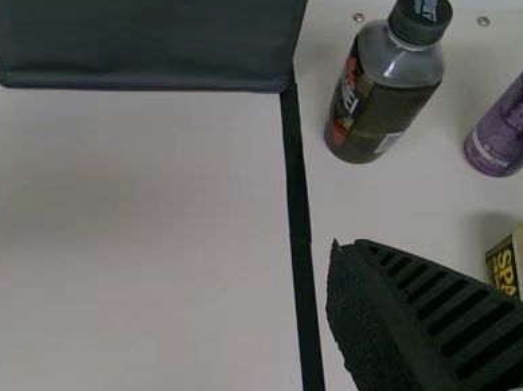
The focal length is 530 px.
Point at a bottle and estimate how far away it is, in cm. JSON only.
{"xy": [394, 62], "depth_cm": 39.3}
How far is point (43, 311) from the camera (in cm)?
44.5
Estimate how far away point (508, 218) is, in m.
0.491
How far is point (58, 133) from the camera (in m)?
0.520
